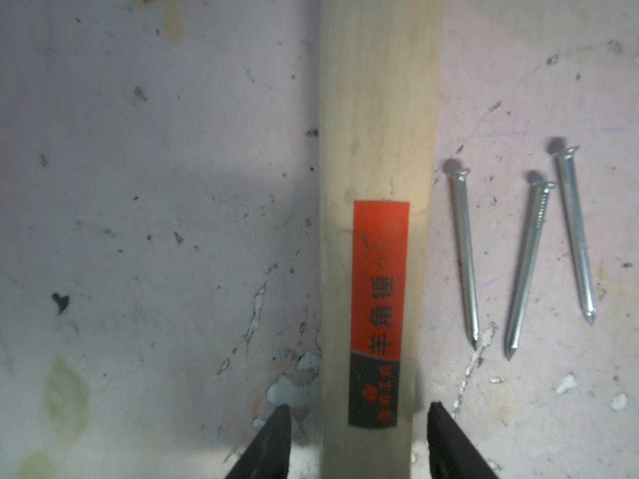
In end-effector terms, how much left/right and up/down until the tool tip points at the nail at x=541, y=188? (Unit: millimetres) Jog 63 mm right and 66 mm up.
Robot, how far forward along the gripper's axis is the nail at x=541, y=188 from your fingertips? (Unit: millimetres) Around 29 mm forward.
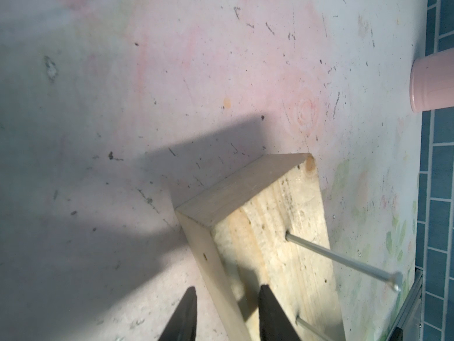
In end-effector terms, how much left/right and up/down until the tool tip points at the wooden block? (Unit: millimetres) Jog 4 mm right and 35 mm up.
